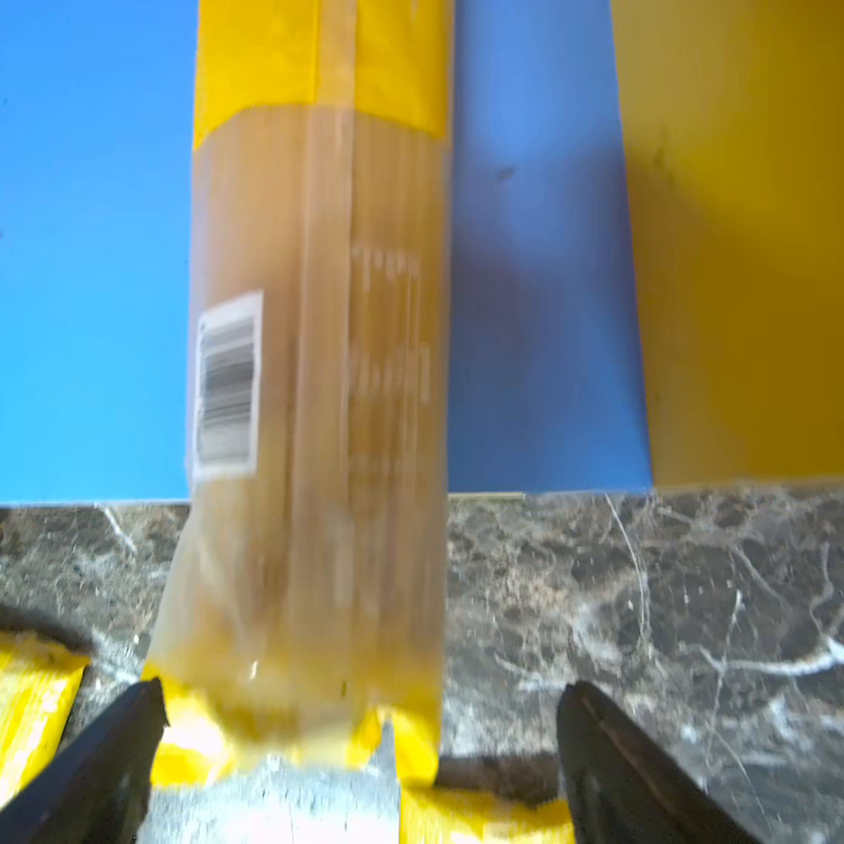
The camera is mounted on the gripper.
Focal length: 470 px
Input: First claim: the half-yellow pasta package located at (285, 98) is closer to the camera than the yellow pack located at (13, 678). Second claim: the yellow pack is closer to the camera than the half-yellow pasta package. Which should be rejected, the first claim or the second claim?
1: the first claim
2: the second claim
Output: 2
Input: If a robot cleared objects in order of distance from the camera, farthest first, would the half-yellow pasta package be cleared before the yellow pack?
1: no
2: yes
Output: 1
Input: Should the camera swing left or right to bring the yellow pack toward the centre of the view?
1: right
2: left
Output: 2
Input: Taking horizontal pixel position as a number rising toward the right, does the half-yellow pasta package score lower than the yellow pack?
1: yes
2: no
Output: 2
